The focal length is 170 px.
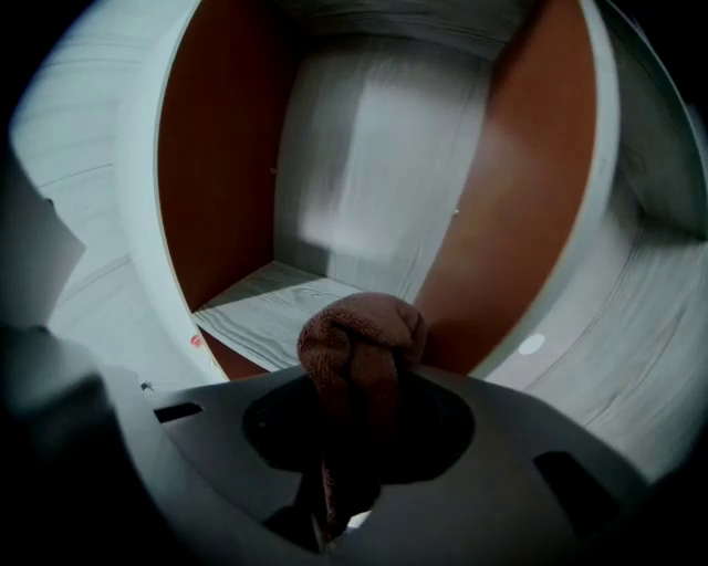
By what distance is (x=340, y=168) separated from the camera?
156 millimetres

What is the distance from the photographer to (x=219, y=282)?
0.478 ft

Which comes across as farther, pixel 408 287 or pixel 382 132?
pixel 408 287

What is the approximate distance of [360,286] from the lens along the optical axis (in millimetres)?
216

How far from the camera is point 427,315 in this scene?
0.475 feet

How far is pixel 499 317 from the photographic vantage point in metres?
0.061

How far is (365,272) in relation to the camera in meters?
0.205

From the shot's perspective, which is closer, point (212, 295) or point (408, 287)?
point (212, 295)

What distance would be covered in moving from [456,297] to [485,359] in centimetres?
4.6

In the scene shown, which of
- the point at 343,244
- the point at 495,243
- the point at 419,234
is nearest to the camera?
the point at 495,243

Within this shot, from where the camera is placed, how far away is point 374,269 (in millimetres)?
199

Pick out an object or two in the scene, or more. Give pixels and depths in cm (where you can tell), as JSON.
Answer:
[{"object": "brownish-red cloth", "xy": [360, 344]}, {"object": "wooden shelf", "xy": [278, 311], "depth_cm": 15.4}]

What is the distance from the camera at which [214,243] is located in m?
0.127

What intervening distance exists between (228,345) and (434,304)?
0.179m

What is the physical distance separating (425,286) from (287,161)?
0.216 meters

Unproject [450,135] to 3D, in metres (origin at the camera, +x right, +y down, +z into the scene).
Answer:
(0.089, -0.135, 0.114)

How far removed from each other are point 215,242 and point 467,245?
0.215m

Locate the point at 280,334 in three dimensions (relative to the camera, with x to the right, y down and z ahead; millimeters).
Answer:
(-64, 47, 132)
